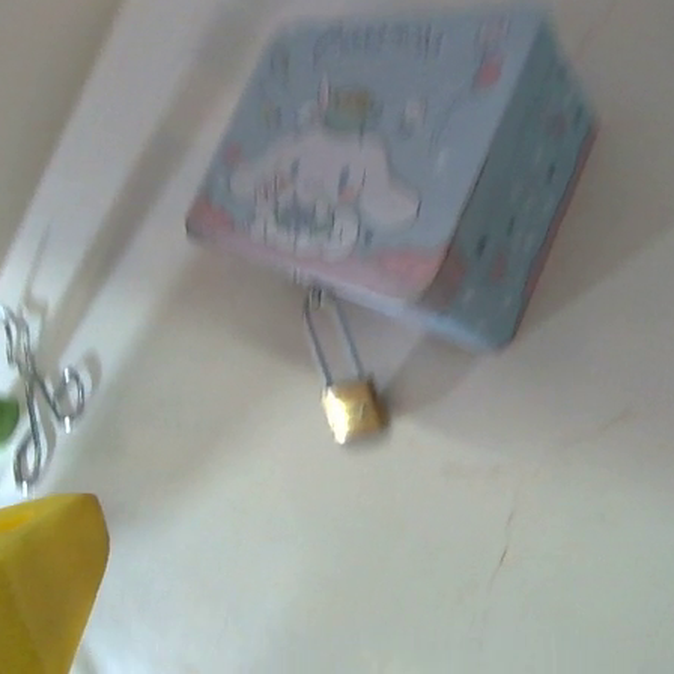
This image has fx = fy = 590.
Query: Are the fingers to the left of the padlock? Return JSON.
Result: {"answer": false}
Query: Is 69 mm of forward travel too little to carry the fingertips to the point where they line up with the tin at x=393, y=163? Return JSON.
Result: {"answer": true}
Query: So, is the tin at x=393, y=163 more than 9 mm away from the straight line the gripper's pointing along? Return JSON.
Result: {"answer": true}
